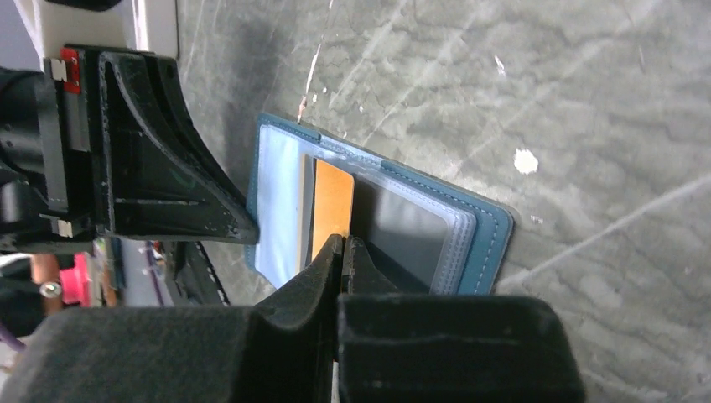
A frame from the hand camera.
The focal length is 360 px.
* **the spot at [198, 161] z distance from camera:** 21.6 centimetres
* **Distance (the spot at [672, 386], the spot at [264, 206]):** 18.9 centimetres
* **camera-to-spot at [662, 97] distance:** 8.2 centimetres
